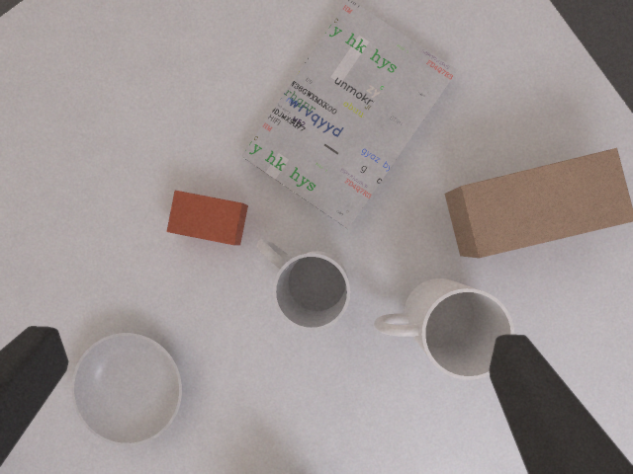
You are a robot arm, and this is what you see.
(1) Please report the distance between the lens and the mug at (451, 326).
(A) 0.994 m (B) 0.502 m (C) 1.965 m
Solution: B
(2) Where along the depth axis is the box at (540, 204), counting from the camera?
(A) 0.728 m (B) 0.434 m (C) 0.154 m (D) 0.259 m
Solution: B
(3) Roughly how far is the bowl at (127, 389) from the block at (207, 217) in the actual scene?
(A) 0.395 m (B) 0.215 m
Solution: B
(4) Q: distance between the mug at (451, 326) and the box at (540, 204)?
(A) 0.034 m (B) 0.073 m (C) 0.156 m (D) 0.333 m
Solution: C
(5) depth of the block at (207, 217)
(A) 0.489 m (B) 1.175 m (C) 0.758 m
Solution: A
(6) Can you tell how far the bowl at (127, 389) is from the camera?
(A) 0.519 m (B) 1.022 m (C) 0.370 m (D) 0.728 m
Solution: A
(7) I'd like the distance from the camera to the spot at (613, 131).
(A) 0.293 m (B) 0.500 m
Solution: B
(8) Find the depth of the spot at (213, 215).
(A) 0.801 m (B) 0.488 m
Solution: B
